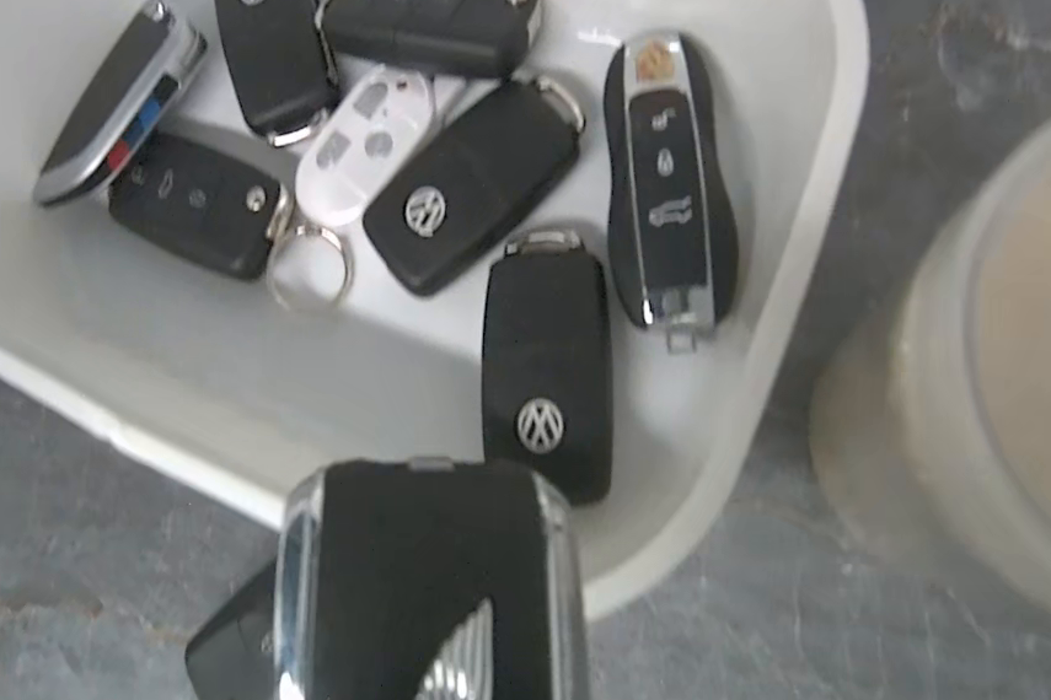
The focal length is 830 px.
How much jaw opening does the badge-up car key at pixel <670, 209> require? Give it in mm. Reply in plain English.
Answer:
The badge-up car key at pixel <670, 209> is approximately 29mm in width.
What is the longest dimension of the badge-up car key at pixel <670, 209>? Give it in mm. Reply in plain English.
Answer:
Measured along its longest side, the badge-up car key at pixel <670, 209> is about 83mm.
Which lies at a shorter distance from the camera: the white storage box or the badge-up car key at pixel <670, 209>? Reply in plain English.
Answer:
Looking at the white storage box and the badge-up car key at pixel <670, 209>, the camera sits closer to the badge-up car key.
